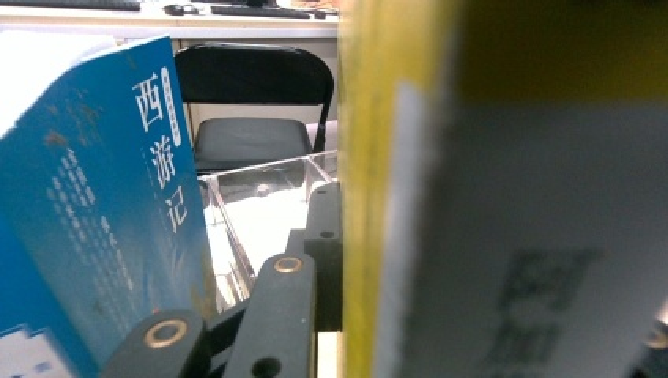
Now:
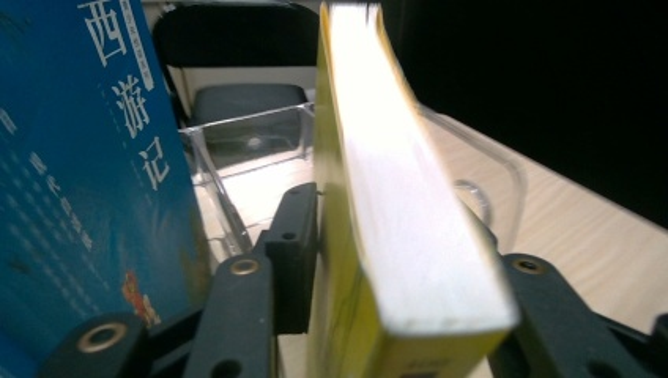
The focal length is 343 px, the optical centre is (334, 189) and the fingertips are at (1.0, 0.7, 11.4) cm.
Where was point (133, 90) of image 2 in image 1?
[164, 148]
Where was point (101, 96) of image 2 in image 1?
[142, 157]
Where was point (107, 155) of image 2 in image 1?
[143, 206]
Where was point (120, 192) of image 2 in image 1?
[151, 238]
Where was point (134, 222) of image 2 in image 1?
[159, 264]
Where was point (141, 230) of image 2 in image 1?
[164, 270]
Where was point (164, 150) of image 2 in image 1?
[185, 197]
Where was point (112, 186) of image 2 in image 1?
[146, 234]
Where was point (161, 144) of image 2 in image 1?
[183, 191]
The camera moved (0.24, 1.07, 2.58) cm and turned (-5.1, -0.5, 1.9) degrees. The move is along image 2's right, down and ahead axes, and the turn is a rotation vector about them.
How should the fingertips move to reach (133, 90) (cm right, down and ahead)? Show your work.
Same point in image 1: (164, 148)
Lens distortion: small
Without the rotation = (164, 148) rotated by (5.1, 0.5, -1.9) degrees = (164, 123)
Shift in y = 123 − 90 = 33 px
Pixels from centre = 123 − 189 = -66 px
Depth = (focal length × move down − pixels from centre × move ahead) ÷ shift = (343 × 1.07 − (-66) × 2.58) ÷ 33 = (367.01 − (-170.28)) ÷ 33 = 537.29 ÷ 33 = 16.3 cm
Right of the camera = (x − centre x) × depth ÷ focal length = (133 − 334) × 16.3 ÷ 343 = -9.6 cm
Down from the camera = (y − centre y) × depth ÷ focal length = (90 − 189) × 16.3 ÷ 343 = -4.7 cm
Offset = (right, down, depth) − fingertips = (-9.6, -4.7, 16.3) − (1.0, 0.7, 11.4) = (-10.6, -5.4, 4.9) cm
Between the fingers? no
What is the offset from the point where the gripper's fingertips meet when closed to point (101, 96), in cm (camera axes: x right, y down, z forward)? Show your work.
Same point in image 1: (142, 157)
Lens distortion: small
Without the rotation = (142, 157) rotated by (5.1, 0.5, -1.9) degrees = (142, 133)
Shift in x = 142 − 101 = 41 px
Pixels from centre = 142 − 334 = -192 px
Depth = (focal length × move right − pixels from centre × move ahead) ÷ shift = (343 × 0.24 − (-192) × 2.58) ÷ 41 = (82.32 − (-495.36)) ÷ 41 = 577.68 ÷ 41 = 14.1 cm
Right of the camera = (x − centre x) × depth ÷ focal length = (101 − 334) × 14.1 ÷ 343 = -9.6 cm
Down from the camera = (y − centre y) × depth ÷ focal length = (96 − 189) × 14.1 ÷ 343 = -3.8 cm
Offset = (right, down, depth) − fingertips = (-9.6, -3.8, 14.1) − (1.0, 0.7, 11.4) = (-10.6, -4.5, 2.7) cm
Between the fingers? no
